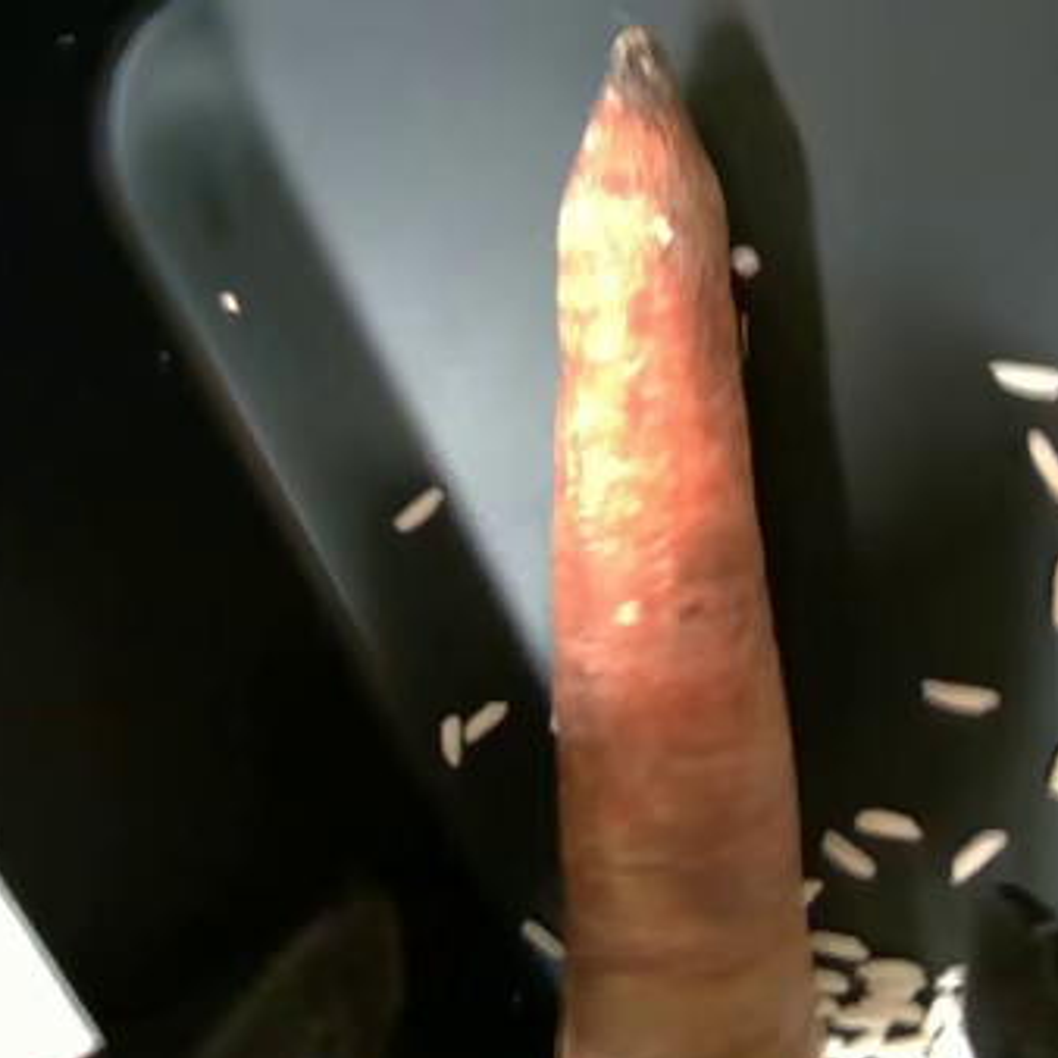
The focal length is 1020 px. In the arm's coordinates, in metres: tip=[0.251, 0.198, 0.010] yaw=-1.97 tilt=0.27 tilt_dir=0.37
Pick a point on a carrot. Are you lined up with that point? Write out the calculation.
Carrot: pixel (690, 1034)
Going straight down, the gripper lands at: (672, 925)
Gap right in the picture ≈ 0.004 m
Gap up in the picture ≈ -0.004 m
Picture right, in the arm's axes = (cos(yaw), sin(yaw)) = (cos(-1.97), sin(-1.97)) = (-0.389, -0.921)
Picture up, in the arm's axes = (-sin(yaw), cos(yaw)) = (0.921, -0.389)
Move = gap right × picture right + gap up × picture up = 0.004 × (-0.389, -0.921) + (-0.004) × (0.921, -0.389) = (-0.005, -0.002) m
Target = tip + move = (0.251, 0.198) + (-0.005, -0.002) = (0.246, 0.196) m
Length of the move = √((-0.005)² + (-0.002)²) = 0.005 m
Lined up (within 0.02 m)? 0.005 < 0.02, so yes
